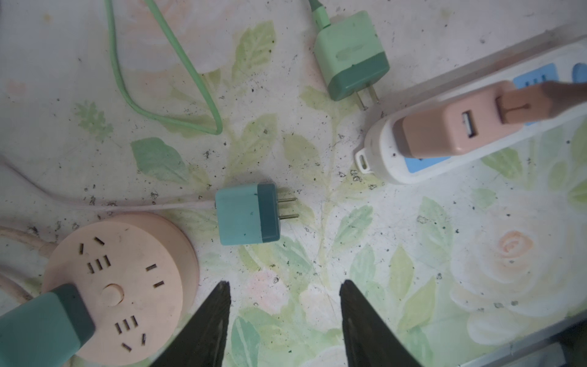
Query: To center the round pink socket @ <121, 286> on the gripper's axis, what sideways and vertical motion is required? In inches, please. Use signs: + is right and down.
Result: -4.6, 1.8
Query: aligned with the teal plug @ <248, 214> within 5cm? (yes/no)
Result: yes
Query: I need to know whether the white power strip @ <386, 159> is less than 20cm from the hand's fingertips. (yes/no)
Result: yes
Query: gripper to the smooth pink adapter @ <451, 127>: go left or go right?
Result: right
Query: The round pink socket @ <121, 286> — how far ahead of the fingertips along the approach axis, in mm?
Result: 40
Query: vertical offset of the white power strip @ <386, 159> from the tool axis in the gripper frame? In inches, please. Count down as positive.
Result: -1.2
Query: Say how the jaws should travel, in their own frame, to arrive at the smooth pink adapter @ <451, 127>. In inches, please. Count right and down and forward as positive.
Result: 3.2, -2.5, 1.5
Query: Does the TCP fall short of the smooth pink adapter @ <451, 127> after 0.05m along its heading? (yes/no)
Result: no
